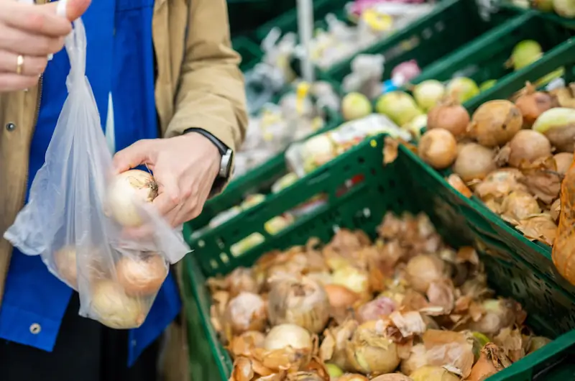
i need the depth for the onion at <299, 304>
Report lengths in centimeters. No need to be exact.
Looks like 106 cm.

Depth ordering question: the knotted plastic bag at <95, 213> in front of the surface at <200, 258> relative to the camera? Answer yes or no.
Yes

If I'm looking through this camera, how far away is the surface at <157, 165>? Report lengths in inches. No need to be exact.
The surface at <157, 165> sits about 35 in away.

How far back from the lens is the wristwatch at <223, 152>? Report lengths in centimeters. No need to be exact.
The camera is 97 cm from the wristwatch at <223, 152>.

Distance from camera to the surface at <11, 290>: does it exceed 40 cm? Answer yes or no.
Yes

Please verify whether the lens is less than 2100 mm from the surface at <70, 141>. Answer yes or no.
Yes

